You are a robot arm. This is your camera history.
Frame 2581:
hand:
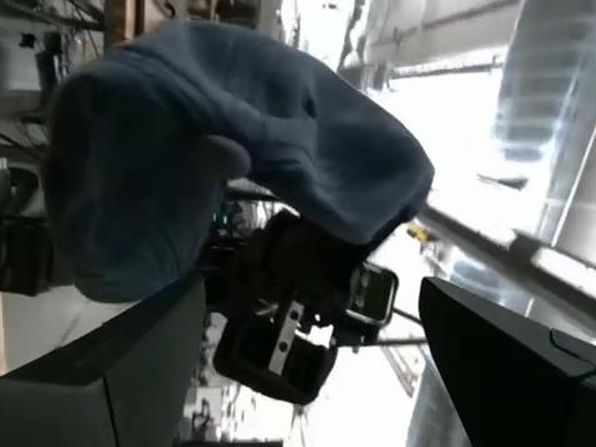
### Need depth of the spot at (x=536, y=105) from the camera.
2.18m

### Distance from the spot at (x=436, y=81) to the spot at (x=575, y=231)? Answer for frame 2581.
1.77m

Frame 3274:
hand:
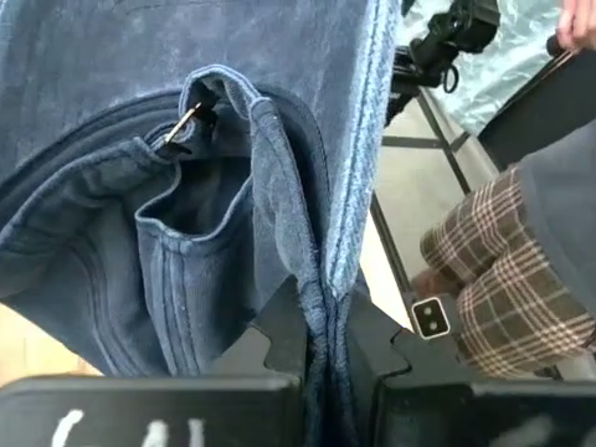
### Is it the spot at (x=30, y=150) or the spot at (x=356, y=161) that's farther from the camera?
the spot at (x=30, y=150)

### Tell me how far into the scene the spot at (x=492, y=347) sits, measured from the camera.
0.89m

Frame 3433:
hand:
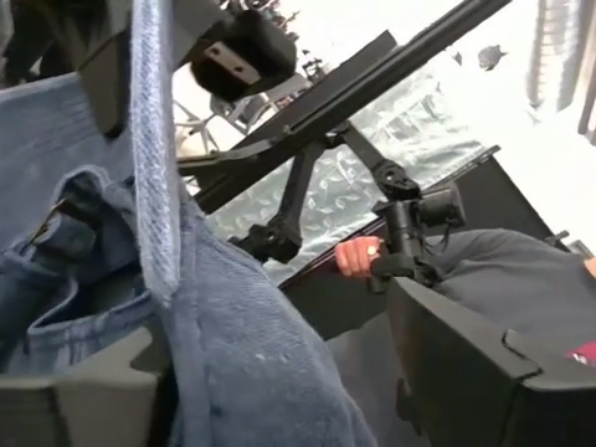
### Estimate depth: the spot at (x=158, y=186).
0.09m

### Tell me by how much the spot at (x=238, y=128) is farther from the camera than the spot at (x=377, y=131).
0.87m

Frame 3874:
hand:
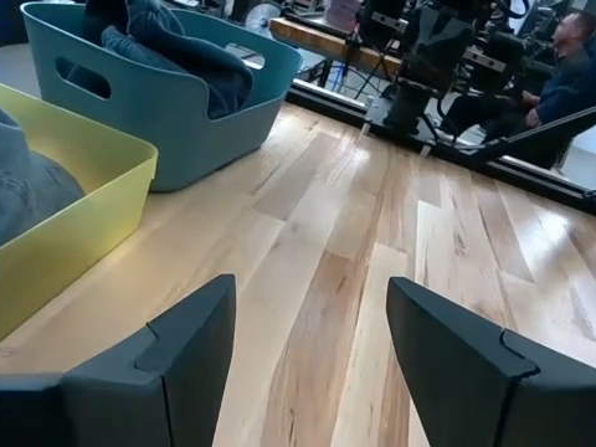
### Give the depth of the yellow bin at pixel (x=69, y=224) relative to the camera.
0.23m

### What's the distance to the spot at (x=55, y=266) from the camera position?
0.24m

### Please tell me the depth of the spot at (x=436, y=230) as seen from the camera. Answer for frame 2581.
2.38m

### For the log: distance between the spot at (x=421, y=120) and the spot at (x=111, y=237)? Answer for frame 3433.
2.41m

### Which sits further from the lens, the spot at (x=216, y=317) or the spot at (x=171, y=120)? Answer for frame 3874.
the spot at (x=171, y=120)

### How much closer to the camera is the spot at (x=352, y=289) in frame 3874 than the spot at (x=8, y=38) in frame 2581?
1.57m

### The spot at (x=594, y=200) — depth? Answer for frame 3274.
0.71m

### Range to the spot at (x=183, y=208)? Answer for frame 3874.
0.37m

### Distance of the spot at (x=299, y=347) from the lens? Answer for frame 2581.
0.24m

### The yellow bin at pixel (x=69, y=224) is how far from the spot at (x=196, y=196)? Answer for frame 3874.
0.17m

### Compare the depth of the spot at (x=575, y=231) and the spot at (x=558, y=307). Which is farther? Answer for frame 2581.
the spot at (x=575, y=231)

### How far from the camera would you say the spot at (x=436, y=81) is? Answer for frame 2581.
3.38m

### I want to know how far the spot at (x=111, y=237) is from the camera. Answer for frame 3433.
0.15m

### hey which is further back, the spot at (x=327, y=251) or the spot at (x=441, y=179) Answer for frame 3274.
the spot at (x=441, y=179)

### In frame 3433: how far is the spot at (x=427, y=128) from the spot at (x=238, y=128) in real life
1.59m

